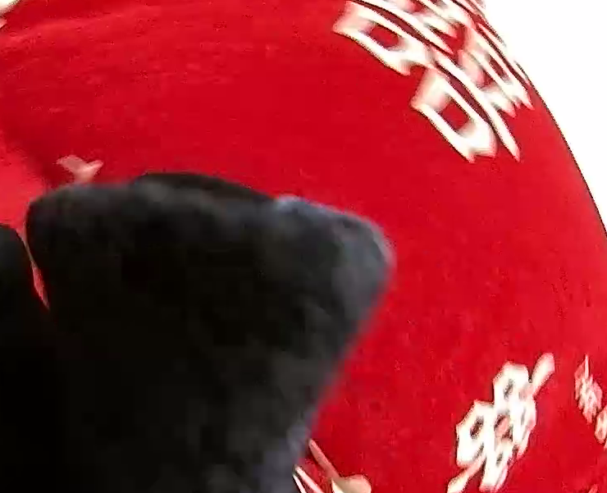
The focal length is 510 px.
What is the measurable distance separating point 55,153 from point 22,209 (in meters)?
0.104

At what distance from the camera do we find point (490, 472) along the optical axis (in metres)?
0.567

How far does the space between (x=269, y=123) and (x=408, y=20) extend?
21.3 cm

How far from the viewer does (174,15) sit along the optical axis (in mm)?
446

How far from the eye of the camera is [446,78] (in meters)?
0.520

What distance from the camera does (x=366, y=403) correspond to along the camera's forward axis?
1.645 ft

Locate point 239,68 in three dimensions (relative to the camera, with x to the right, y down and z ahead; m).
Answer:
(-0.049, -0.168, 0.453)

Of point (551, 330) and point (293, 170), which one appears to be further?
point (551, 330)

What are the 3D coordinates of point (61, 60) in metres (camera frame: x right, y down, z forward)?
(-0.209, -0.187, 0.416)

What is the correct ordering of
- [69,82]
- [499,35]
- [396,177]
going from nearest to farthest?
1. [69,82]
2. [396,177]
3. [499,35]

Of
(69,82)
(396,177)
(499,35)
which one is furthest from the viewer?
(499,35)

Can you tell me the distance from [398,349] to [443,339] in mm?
56

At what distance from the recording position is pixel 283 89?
0.462 m

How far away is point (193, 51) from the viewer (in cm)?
44.4

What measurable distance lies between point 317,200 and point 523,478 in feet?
1.549

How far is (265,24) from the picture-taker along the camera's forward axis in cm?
46.4

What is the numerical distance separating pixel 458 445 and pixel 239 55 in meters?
0.471

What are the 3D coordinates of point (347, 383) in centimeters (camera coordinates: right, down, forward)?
(4.6, 13.4, 49.5)

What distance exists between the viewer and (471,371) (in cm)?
53.5

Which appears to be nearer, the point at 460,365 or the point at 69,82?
the point at 69,82

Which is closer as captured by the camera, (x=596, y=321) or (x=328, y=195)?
(x=328, y=195)

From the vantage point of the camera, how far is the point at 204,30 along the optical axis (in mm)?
450

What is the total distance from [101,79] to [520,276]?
48.1 cm
